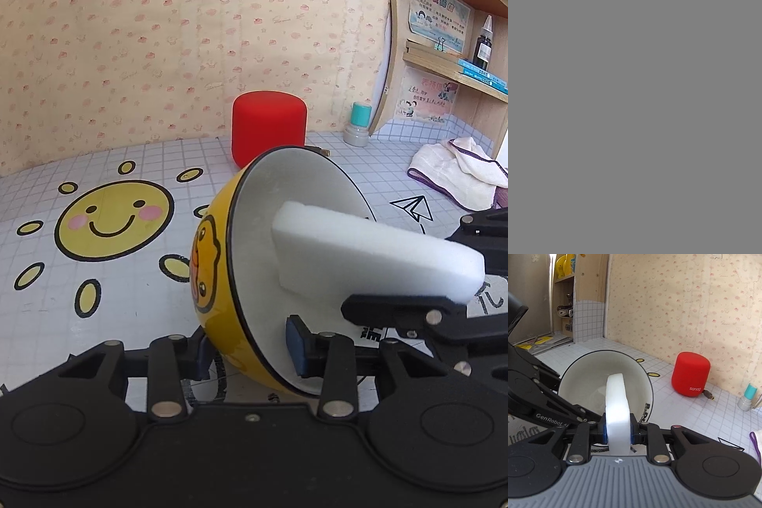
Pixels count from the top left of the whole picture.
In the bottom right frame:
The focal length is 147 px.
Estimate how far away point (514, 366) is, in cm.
11.3
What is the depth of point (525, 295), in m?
0.428
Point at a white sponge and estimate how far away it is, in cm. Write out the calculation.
Location: (617, 408)
Edge pixels: (605, 415), (629, 413)
Apparent size = sqrt((629 - 605)^2 + (415 - 413)^2) = 24 px
Actual size: about 1.6 cm
Depth = focal length * actual size / apparent size = 147 * 1.6 / 24 = 9.8 cm
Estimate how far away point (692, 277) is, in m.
0.265
